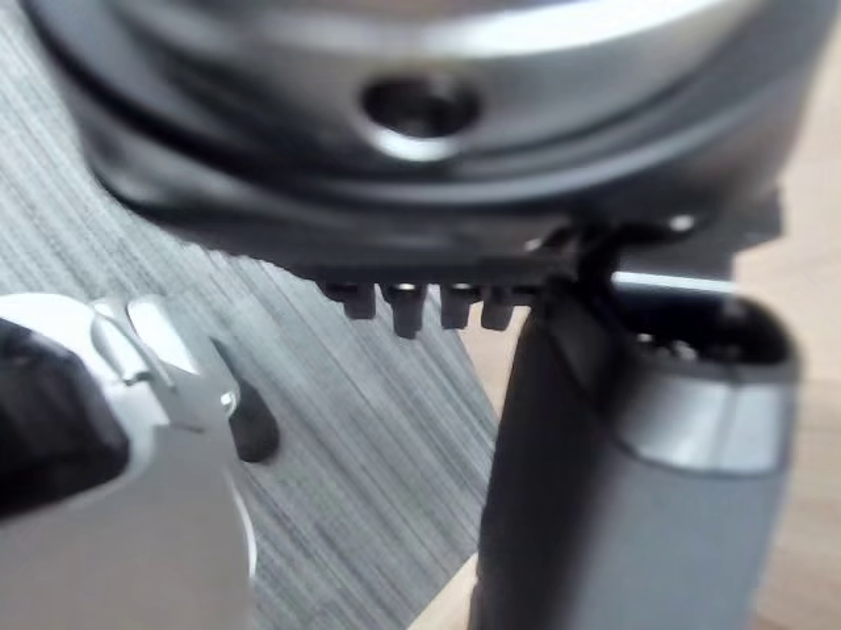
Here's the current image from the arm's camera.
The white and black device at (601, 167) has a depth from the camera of 1.9 inches.
